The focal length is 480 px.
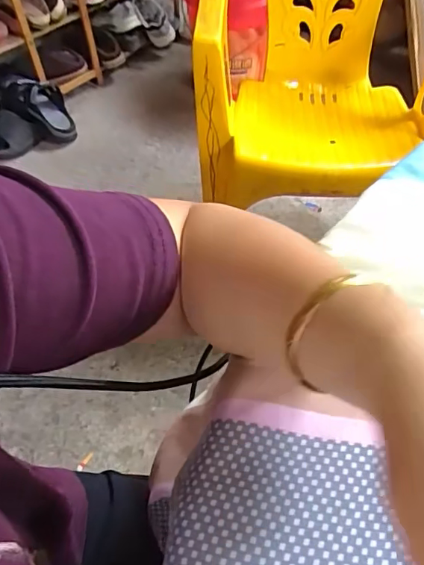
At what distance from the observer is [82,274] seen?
0.23 m

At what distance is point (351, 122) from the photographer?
1134mm

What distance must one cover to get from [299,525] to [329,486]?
0.02m

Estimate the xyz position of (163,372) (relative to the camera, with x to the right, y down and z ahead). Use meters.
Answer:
(-0.112, 0.223, 1.177)

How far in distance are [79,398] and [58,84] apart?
1277 millimetres

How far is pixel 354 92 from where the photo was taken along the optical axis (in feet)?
4.07

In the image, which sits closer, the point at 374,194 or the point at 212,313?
the point at 212,313

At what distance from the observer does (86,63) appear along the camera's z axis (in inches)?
78.16

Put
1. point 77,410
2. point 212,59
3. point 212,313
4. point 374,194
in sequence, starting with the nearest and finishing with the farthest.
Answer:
point 212,313 < point 374,194 < point 212,59 < point 77,410

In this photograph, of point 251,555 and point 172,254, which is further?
point 172,254

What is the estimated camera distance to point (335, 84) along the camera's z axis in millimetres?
1251

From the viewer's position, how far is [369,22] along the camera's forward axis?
1195 mm

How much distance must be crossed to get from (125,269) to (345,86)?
1181 millimetres

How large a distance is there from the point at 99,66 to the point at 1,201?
2.00 m

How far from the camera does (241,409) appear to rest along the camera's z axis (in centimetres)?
25.3

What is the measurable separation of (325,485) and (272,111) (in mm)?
1107

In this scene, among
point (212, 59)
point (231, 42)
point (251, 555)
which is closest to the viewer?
point (251, 555)

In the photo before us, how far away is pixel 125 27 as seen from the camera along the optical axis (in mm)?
2045

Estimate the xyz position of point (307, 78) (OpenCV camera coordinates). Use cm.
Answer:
(25.6, -52.6, 128.6)

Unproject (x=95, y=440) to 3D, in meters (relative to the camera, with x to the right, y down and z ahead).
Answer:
(-0.249, 0.350, 1.068)

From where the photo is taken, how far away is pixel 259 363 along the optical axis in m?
0.27

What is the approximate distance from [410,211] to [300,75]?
1065mm

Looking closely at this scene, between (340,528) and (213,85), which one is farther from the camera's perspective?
(213,85)
